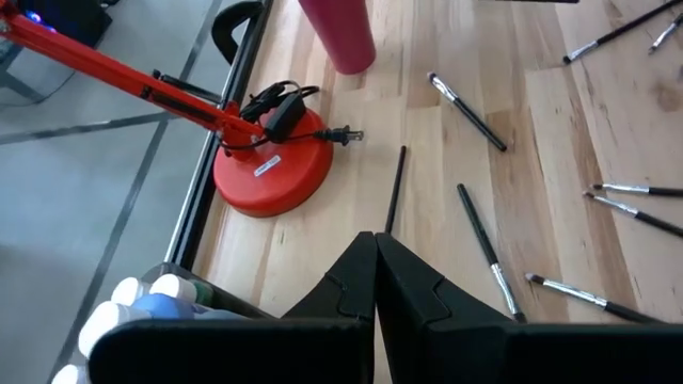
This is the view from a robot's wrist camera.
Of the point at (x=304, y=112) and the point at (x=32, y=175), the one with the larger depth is the point at (x=32, y=175).
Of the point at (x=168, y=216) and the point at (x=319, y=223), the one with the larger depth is the point at (x=168, y=216).
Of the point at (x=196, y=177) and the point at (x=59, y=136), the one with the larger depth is the point at (x=59, y=136).
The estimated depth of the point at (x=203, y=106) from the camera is 336 millimetres.
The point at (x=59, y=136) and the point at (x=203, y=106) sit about 2699 millimetres from each other.
